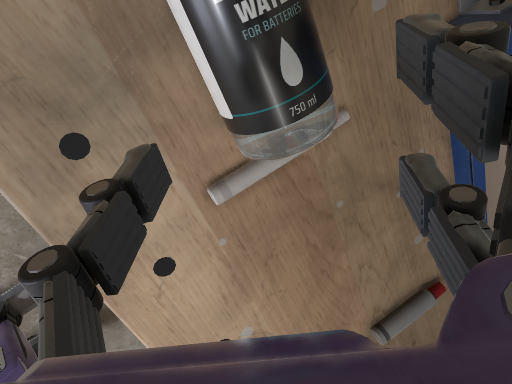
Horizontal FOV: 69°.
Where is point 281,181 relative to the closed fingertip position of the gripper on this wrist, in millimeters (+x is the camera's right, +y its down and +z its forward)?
(15, 5, 182)

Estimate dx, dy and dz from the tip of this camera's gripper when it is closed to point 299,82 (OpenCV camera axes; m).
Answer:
(0.017, -0.048, 0.067)

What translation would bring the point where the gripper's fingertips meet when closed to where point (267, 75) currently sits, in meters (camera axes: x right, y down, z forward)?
(-0.001, -0.050, 0.060)

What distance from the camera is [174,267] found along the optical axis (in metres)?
0.314

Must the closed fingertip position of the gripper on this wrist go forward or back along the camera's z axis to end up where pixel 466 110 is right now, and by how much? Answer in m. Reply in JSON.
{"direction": "back", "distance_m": 0.059}

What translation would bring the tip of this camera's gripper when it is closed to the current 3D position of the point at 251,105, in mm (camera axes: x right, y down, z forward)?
(-10, -36, 72)

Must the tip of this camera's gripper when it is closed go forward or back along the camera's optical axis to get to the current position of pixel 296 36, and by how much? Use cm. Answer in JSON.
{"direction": "forward", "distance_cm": 5.7}

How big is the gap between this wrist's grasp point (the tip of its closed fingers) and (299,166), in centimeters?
18.7

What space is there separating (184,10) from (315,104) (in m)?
0.089

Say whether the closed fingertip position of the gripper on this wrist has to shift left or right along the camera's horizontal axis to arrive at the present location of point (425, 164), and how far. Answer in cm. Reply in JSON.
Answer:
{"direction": "right", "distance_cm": 5.9}

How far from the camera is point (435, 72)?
100mm

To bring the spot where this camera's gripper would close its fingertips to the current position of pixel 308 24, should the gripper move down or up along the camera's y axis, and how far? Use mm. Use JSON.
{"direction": "up", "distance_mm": 80}

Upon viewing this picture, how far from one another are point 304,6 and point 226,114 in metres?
0.076

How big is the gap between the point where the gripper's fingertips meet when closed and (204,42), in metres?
0.095

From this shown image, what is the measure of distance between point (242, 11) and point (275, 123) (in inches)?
2.50

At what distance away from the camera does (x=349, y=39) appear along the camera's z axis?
30.4 centimetres

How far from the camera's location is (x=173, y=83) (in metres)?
0.258

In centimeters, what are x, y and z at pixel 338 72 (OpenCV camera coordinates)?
(6.9, -9.9, 31.1)

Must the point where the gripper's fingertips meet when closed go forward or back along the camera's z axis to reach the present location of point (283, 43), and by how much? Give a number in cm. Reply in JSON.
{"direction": "forward", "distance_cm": 5.4}

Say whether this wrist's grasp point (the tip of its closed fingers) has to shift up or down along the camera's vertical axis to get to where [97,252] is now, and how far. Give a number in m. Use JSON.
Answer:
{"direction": "down", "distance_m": 0.032}
